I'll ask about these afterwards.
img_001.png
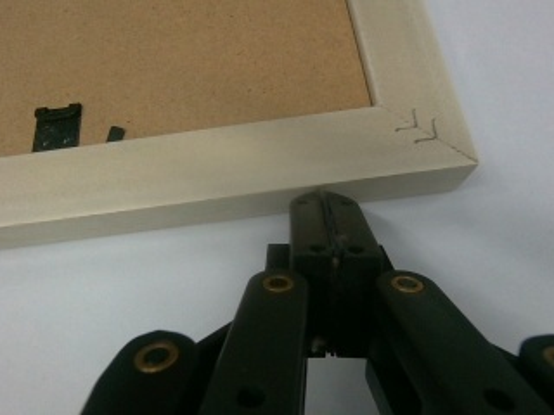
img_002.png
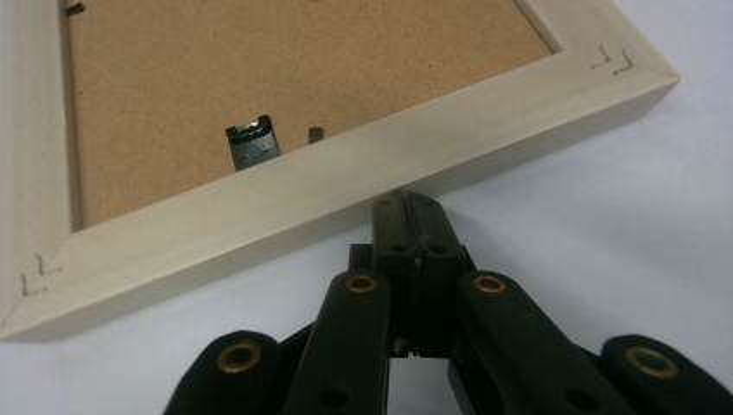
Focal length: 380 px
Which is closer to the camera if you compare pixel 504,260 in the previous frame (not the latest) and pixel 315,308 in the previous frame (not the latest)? Pixel 315,308 in the previous frame (not the latest)
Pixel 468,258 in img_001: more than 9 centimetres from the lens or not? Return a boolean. True
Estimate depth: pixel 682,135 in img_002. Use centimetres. 15.2 centimetres
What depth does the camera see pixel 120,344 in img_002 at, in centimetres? 14.5 centimetres
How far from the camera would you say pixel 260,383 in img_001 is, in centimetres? 5.0 centimetres
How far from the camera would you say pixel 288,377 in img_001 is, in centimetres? 5.1 centimetres
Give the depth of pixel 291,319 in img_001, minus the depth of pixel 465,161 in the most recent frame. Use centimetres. -5.5 centimetres
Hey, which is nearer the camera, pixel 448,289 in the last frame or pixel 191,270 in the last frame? Pixel 448,289 in the last frame
